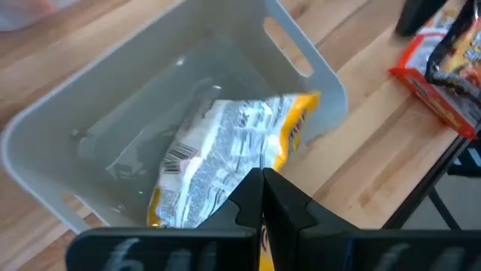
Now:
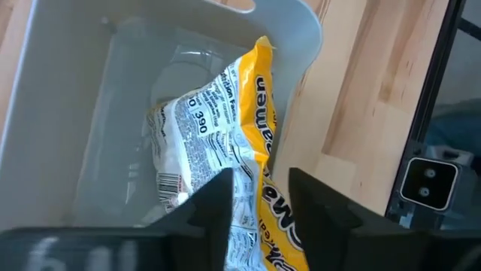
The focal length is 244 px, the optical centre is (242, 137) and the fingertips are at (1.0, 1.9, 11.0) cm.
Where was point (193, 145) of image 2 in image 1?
[225, 132]
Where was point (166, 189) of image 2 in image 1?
[175, 154]
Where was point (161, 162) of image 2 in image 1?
[184, 135]
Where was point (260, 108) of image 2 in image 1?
[295, 129]
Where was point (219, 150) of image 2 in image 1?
[246, 142]
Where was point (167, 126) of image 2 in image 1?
[212, 112]
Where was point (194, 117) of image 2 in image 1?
[240, 114]
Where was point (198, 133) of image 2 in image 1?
[235, 126]
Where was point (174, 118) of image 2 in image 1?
[222, 109]
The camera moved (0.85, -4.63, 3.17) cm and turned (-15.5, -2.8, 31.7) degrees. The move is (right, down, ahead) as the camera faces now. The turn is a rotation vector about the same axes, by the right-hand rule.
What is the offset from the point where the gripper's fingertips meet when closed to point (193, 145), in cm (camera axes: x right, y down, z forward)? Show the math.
In image 1: (225, 132)
Lens distortion: small
With the camera's turn undone = (225, 132) rotated by (15.5, 2.8, -31.7) degrees = (218, 74)
Parallax in y = 74 - 145 = -71 px
Pixels from centre = 74 - 137 = -63 px
Depth = (focal length × move down - pixels from centre × move ahead) / parallax = (244 × (-4.63) - (-63) × 3.17) / (-71) = (-1129.72 - (-199.71)) / (-71) = -930.01 / (-71) = 13.1 cm
Right of the camera = (x - centre x) × depth / focal length = (193 - 242) × 13.1 / 244 = -2.6 cm
Down from the camera = (y - centre y) × depth / focal length = (145 - 137) × 13.1 / 244 = 0.4 cm
Offset = (right, down, depth) - fingertips = (-2.6, 0.4, 13.1) - (1.0, 1.9, 11.0) = (-3.6, -1.5, 2.1) cm
Would the fingertips close on that exact spot? no
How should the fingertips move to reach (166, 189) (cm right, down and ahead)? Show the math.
In image 1: (175, 154)
Lens distortion: small
With the camera's turn undone = (175, 154) rotated by (15.5, 2.8, -31.7) degrees = (188, 120)
Parallax in y = 120 - 189 = -69 px
Pixels from centre = 120 - 137 = -17 px
Depth = (focal length × move down - pixels from centre × move ahead) / parallax = (244 × (-4.63) - (-17) × 3.17) / (-69) = (-1129.72 - (-53.89)) / (-69) = -1075.83 / (-69) = 15.6 cm
Right of the camera = (x - centre x) × depth / focal length = (166 - 242) × 15.6 / 244 = -4.9 cm
Down from the camera = (y - centre y) × depth / focal length = (189 - 137) × 15.6 / 244 = 3.3 cm
Offset = (right, down, depth) - fingertips = (-4.9, 3.3, 15.6) - (1.0, 1.9, 11.0) = (-5.9, 1.4, 4.6) cm
Would the fingertips close on that exact spot? no
